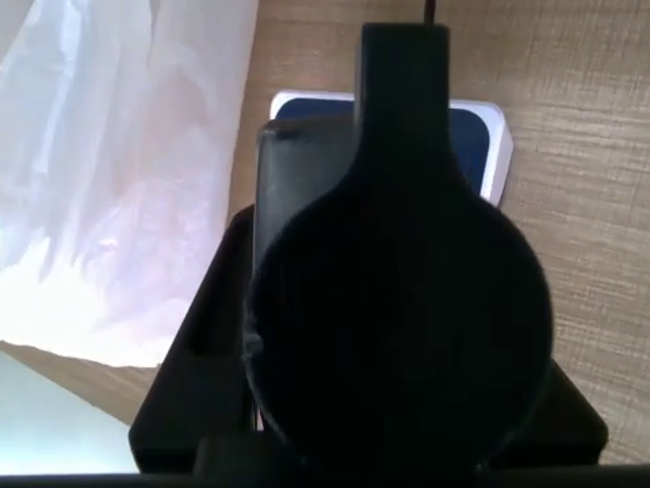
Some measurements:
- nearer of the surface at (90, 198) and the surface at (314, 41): The surface at (90, 198).
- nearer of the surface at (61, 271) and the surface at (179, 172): The surface at (61, 271).
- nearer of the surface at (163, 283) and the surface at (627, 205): The surface at (627, 205).
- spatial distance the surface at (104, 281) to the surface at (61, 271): 2.5 centimetres.
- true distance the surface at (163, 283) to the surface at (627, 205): 20.3 centimetres.
